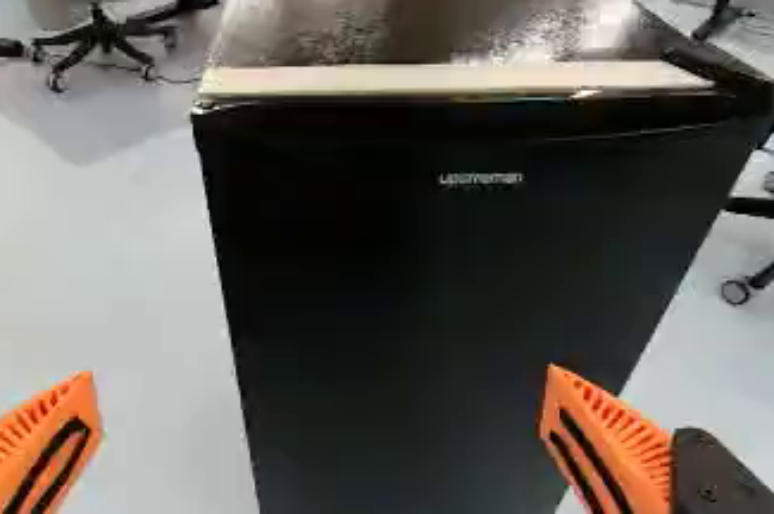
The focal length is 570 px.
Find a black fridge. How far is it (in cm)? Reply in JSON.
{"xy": [453, 310], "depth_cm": 58.6}
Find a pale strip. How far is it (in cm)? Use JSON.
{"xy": [453, 82], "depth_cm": 47.2}
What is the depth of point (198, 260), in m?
1.544
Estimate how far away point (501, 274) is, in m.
0.556
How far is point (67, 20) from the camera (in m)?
2.750
